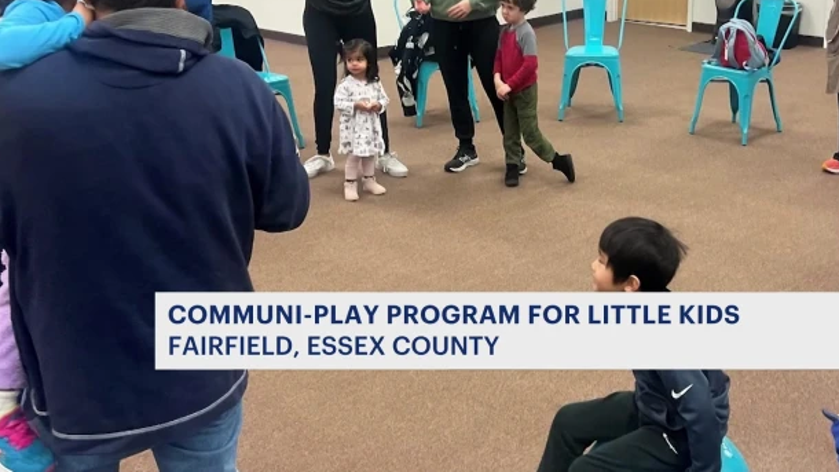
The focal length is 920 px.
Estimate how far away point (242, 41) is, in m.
4.586
